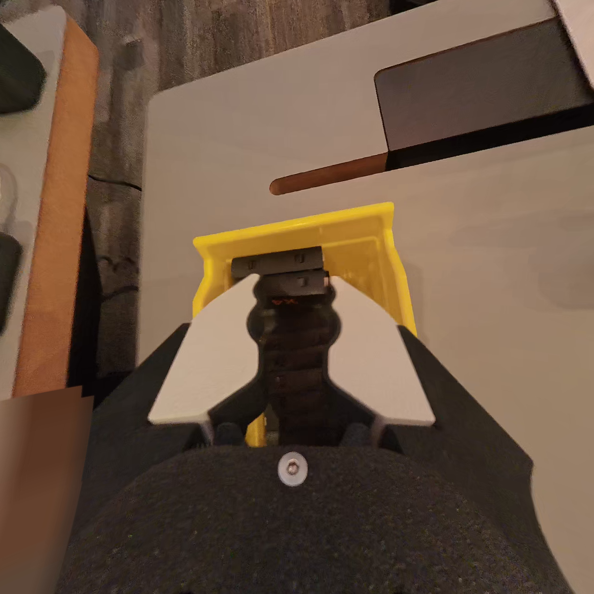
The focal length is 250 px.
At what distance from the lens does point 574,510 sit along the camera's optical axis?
15.9cm

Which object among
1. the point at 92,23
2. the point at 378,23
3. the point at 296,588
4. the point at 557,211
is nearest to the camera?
the point at 296,588

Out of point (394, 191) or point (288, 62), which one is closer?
point (394, 191)

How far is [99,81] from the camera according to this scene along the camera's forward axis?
139.3cm

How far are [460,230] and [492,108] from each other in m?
0.117

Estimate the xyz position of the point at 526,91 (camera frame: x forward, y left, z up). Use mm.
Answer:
(216, -199, 178)

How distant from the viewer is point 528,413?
0.174 metres

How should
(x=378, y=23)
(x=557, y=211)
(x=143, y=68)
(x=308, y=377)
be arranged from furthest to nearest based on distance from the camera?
1. (x=143, y=68)
2. (x=378, y=23)
3. (x=557, y=211)
4. (x=308, y=377)

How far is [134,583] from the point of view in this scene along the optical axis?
1.43 inches

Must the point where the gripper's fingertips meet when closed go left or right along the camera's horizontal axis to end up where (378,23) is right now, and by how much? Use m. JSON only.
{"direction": "right", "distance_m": 0.087}

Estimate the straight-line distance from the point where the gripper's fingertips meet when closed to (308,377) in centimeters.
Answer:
7.0

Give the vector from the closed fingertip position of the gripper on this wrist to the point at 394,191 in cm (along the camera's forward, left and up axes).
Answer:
(8.2, -8.9, 8.6)

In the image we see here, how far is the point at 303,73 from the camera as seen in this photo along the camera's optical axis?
0.272 metres

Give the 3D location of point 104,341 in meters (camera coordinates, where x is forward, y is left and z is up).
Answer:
(1.068, 0.826, -0.189)

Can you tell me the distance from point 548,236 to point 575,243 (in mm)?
18

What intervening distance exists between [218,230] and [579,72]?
345 millimetres

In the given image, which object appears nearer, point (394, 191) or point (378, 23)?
point (394, 191)

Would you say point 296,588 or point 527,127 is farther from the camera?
point 527,127

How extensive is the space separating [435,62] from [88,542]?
1.221ft

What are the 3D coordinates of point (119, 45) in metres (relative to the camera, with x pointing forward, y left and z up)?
(1.417, 1.009, 1.428)

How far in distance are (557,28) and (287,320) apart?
1.152 feet

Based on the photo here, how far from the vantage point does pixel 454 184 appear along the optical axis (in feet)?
0.706

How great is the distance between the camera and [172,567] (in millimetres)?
38

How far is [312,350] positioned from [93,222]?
1.508 metres

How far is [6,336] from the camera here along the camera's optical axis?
0.169m

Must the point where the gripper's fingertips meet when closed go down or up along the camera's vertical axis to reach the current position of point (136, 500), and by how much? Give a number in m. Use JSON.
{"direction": "down", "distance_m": 0.046}

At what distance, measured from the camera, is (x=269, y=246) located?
0.143m
